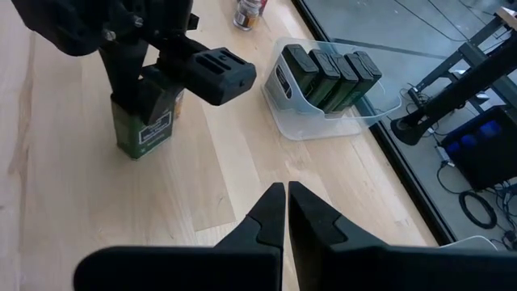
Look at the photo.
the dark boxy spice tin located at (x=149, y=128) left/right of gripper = left
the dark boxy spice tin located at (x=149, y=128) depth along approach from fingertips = 6 inches
